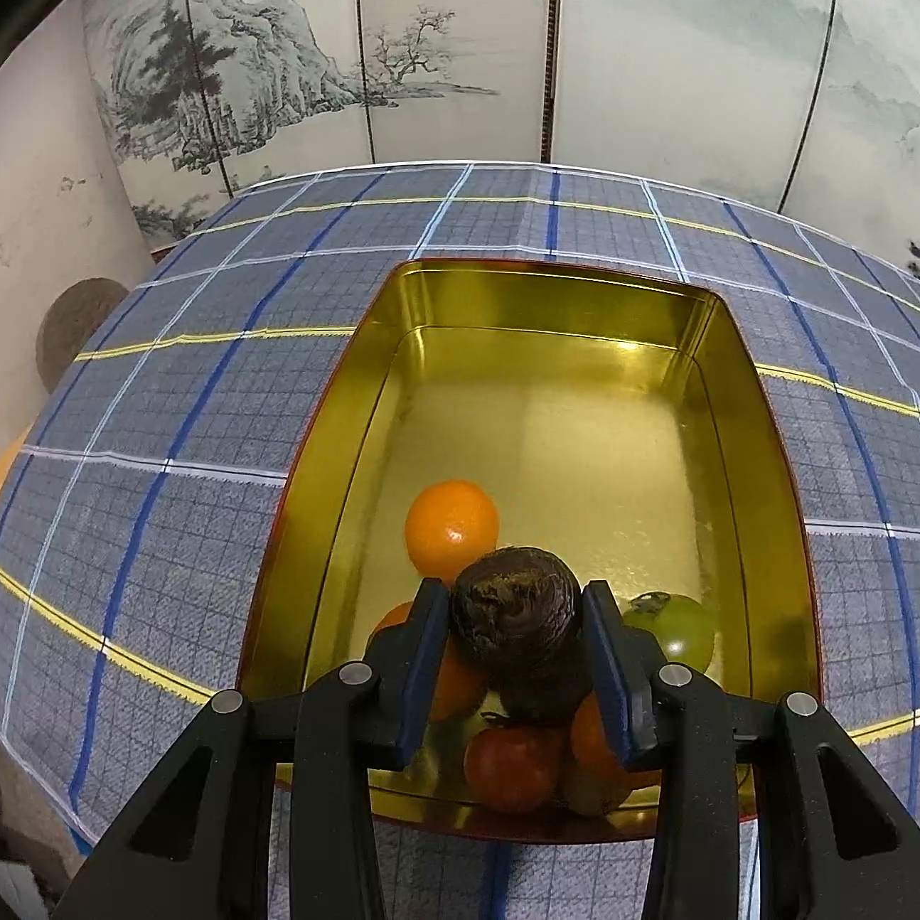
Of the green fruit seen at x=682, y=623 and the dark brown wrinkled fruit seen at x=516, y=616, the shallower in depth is the dark brown wrinkled fruit.
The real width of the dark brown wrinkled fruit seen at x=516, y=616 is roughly 0.035 m.
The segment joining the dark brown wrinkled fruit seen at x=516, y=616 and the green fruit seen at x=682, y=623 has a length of 0.058 m.
